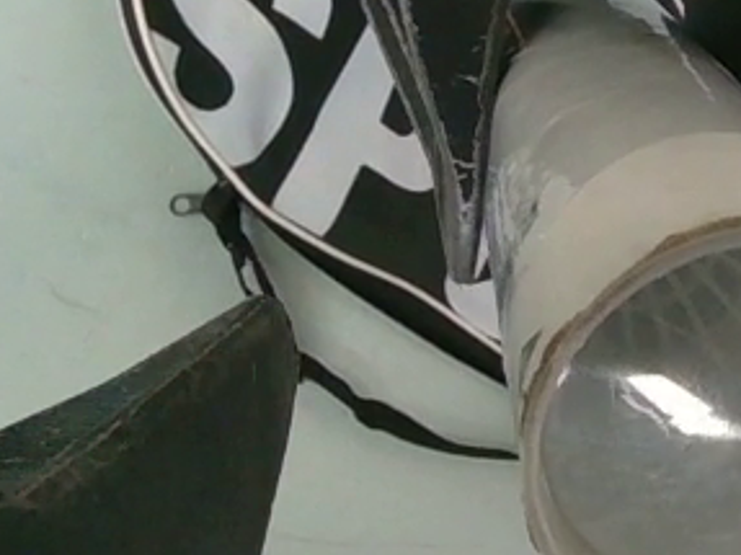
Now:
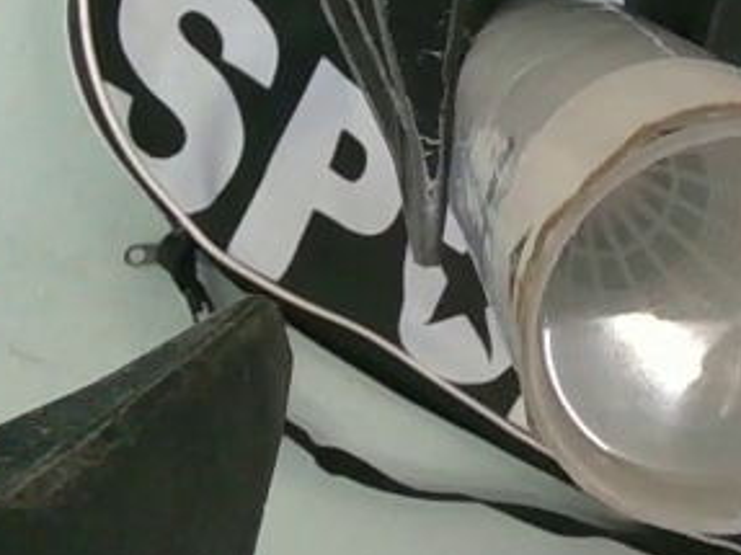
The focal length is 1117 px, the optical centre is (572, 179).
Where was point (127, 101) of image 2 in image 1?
[174, 51]
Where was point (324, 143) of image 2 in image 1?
[374, 99]
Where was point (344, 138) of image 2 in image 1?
[394, 96]
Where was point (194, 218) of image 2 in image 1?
[239, 171]
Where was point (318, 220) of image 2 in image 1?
[366, 175]
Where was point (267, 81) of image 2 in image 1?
[318, 31]
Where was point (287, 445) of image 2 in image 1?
[327, 404]
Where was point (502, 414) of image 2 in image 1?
hidden
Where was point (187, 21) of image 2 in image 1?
out of view
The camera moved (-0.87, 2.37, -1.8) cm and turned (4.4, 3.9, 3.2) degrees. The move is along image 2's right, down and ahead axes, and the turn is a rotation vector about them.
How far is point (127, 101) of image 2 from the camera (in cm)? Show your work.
In image 1: (174, 51)
Lens distortion: small
With the camera's turn undone = (174, 51) rotated by (-4.4, -3.9, -3.2) degrees = (84, 160)
Disparity in y = 160 - 101 = 59 px
Pixels from centre = 160 - 179 = -19 px
Depth = (focal length · move down - pixels from centre · move ahead) / disparity = (1117 · 2.37 - (-19) · (-1.8)) / 59 = (2647.29 - 34.2) / 59 = 2613.09 / 59 = 44.3 cm
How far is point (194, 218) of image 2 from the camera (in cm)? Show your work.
In image 1: (239, 171)
Lens distortion: small
With the camera's turn undone = (239, 171) rotated by (-4.4, -3.9, -3.2) degrees = (156, 279)
Disparity in y = 279 - 218 = 61 px
Pixels from centre = 279 - 179 = 100 px
Depth = (focal length · move down - pixels from centre · move ahead) / disparity = (1117 · 2.37 - 100 · (-1.8)) / 61 = (2647.29 - (-180)) / 61 = 2827.29 / 61 = 46.3 cm
